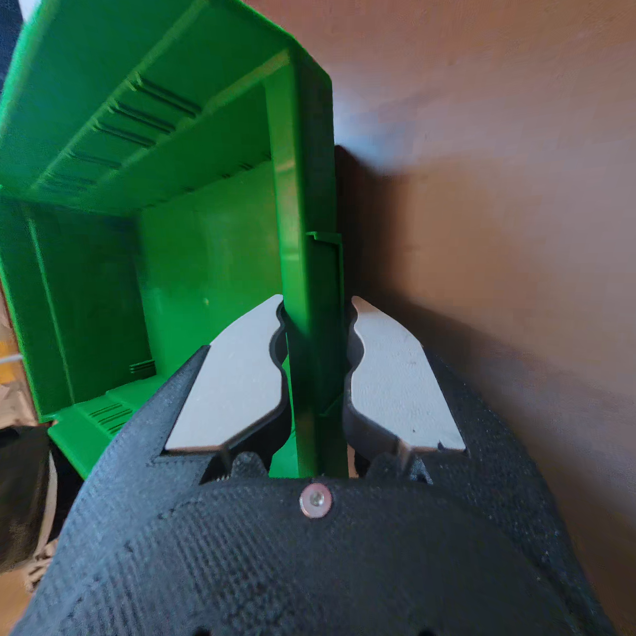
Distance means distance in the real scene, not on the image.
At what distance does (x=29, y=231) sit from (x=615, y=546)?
43.7 centimetres

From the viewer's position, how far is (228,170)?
0.178 m

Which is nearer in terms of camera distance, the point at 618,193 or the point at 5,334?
the point at 618,193

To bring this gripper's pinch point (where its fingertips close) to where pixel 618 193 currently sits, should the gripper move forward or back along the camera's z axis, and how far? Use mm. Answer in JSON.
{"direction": "back", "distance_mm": 54}

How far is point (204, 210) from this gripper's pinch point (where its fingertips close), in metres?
0.134

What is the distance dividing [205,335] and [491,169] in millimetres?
234

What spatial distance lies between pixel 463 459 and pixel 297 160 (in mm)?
108

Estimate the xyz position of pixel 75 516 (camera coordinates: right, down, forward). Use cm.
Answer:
(-4.6, 3.8, 5.1)

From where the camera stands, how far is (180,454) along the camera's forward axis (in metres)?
0.061

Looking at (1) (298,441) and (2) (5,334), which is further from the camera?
(2) (5,334)

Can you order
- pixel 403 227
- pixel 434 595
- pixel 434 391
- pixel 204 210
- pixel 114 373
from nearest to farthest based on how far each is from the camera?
pixel 434 595 < pixel 434 391 < pixel 403 227 < pixel 204 210 < pixel 114 373

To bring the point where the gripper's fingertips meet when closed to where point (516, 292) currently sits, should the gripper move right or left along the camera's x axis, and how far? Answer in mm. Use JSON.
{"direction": "right", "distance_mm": 83}

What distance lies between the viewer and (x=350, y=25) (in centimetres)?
12.9

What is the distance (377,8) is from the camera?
0.397 ft

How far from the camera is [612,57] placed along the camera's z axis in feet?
0.281

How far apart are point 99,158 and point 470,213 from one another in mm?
223

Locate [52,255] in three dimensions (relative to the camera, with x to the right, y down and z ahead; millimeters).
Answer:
(-253, -60, 254)

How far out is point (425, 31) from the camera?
0.113 m

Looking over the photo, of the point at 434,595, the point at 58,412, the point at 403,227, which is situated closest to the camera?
the point at 434,595

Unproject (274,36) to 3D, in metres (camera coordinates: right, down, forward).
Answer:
(-0.015, -0.096, 0.091)

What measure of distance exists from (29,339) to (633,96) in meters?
0.410

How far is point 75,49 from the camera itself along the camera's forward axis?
9.9 cm

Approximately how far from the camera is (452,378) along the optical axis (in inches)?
3.20

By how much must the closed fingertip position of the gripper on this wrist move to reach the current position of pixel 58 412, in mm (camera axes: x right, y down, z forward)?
(-254, 101, 117)

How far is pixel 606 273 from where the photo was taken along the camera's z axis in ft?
0.312

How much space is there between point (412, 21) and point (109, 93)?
0.136 m
